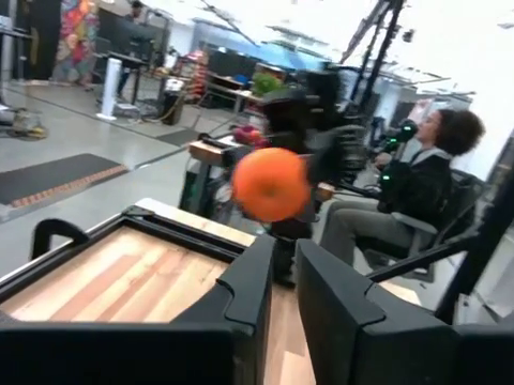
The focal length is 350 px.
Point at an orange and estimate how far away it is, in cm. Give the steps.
Position in the image: (270, 172)
Endpoints: (264, 148), (276, 220)
Span in pixels = sqrt((276 - 264)^2 + (220 - 148)^2) = 73 px
Physical span: about 7.8 cm
Depth = focal length * physical span / span in pixels = 350 * 7.8 / 73 = 37.4 cm
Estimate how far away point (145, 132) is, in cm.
494.2
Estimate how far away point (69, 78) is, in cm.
545.7
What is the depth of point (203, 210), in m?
2.174
